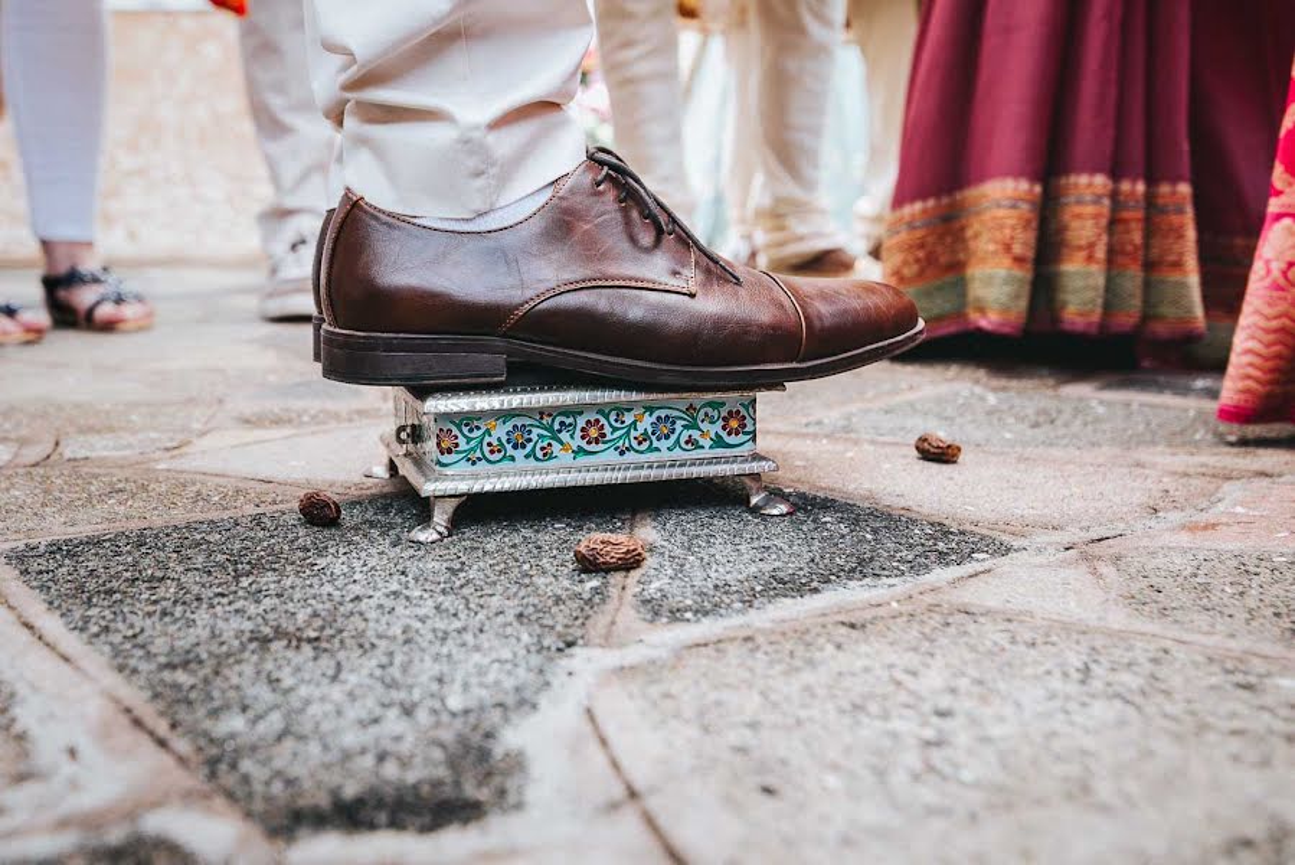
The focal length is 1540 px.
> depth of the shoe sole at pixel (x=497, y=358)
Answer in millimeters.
Estimated at 740 mm.
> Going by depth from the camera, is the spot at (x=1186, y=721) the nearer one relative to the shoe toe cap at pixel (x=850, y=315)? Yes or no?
Yes
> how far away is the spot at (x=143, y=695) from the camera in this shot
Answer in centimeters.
The spot at (x=143, y=695) sits about 58.4 cm away.
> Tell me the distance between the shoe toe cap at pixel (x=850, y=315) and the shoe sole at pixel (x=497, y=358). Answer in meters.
Looks like 0.189 m.
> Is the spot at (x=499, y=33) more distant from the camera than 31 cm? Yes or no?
Yes
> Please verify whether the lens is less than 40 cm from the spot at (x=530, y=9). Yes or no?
No
